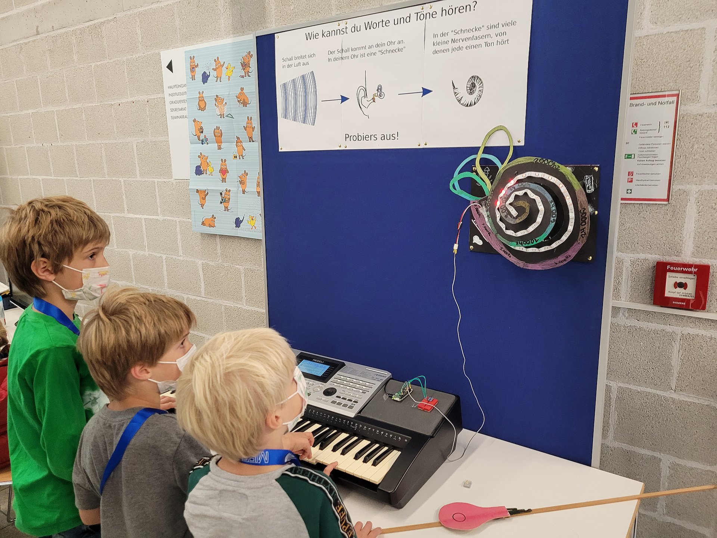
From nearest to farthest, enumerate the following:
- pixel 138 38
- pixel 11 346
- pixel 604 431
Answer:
pixel 11 346 < pixel 604 431 < pixel 138 38

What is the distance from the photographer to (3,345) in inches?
79.3

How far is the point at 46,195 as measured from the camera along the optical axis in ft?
9.80

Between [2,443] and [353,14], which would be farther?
[2,443]

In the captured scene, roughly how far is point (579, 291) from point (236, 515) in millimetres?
888

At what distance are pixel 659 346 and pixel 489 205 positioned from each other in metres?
0.67

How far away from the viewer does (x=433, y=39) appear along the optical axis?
130cm

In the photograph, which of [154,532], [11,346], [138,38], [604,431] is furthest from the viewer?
[138,38]

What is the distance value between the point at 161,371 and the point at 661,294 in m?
1.31

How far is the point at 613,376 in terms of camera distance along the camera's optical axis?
1.50 metres

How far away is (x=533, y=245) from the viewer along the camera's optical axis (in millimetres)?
1187

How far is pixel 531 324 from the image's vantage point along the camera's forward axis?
128cm

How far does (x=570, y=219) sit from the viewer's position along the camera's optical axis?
1131 millimetres

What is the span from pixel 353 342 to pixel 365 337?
6cm

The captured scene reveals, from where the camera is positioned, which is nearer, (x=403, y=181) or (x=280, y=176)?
(x=403, y=181)

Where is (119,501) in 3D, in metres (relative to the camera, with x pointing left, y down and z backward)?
(0.52, 0.51, -1.09)

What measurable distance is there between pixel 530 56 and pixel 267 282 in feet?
3.68

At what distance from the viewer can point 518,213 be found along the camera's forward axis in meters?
1.17

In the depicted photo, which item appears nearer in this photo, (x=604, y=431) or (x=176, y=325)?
(x=176, y=325)

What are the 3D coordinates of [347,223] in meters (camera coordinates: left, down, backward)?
(0.03, -0.14, -1.56)

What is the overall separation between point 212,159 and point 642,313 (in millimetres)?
1730

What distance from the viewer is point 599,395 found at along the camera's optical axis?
1.21m

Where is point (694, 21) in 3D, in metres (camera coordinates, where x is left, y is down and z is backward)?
(-0.83, -0.61, -1.23)
